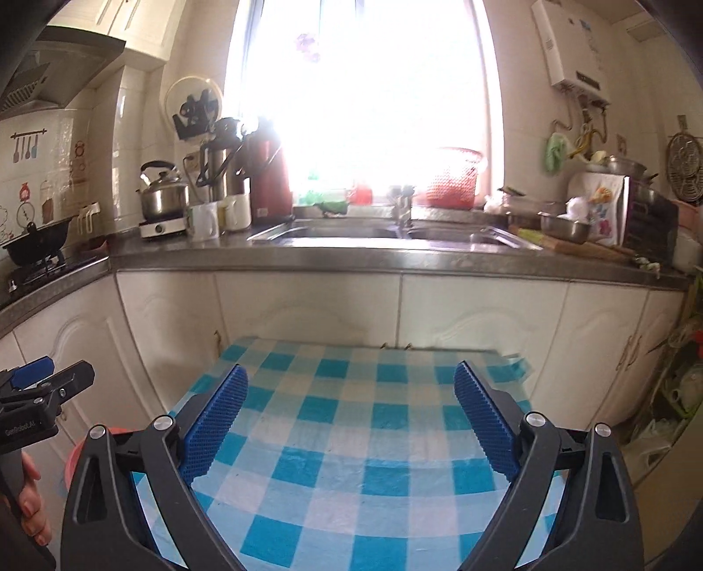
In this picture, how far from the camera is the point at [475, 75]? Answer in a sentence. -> Measured from the camera, the point at [475, 75] is 32.4 inches away.
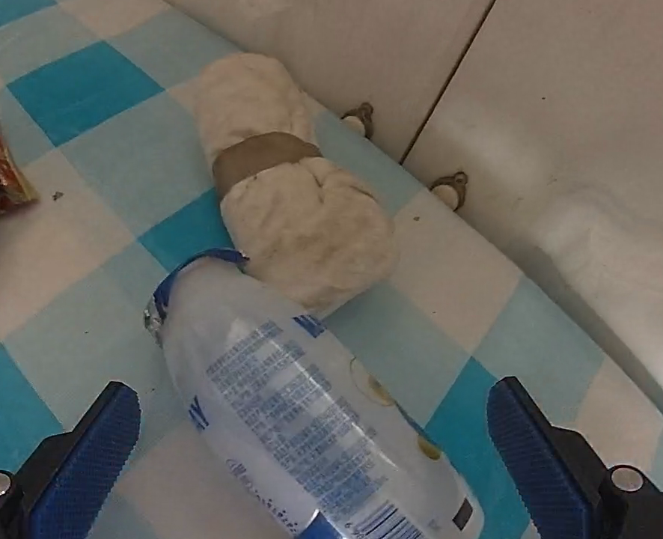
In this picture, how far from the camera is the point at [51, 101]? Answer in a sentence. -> Measured from the camera, the point at [51, 101] is 6.3 inches away.
